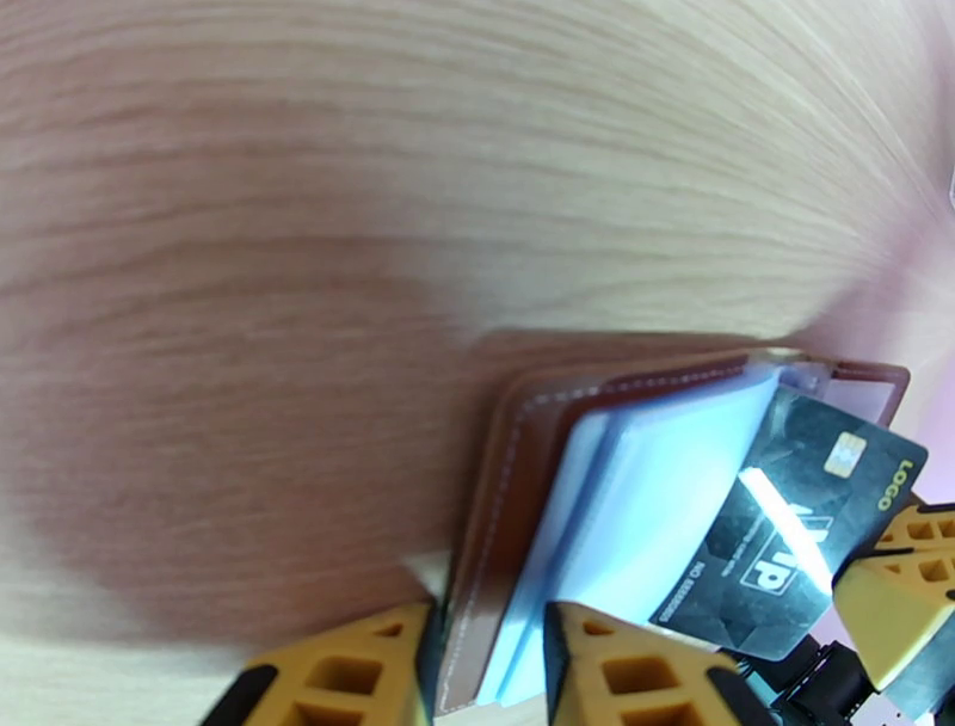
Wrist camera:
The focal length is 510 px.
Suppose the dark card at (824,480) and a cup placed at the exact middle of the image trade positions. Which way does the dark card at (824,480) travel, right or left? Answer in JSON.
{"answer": "left"}
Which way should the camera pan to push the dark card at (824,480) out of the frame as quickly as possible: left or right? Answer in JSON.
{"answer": "left"}
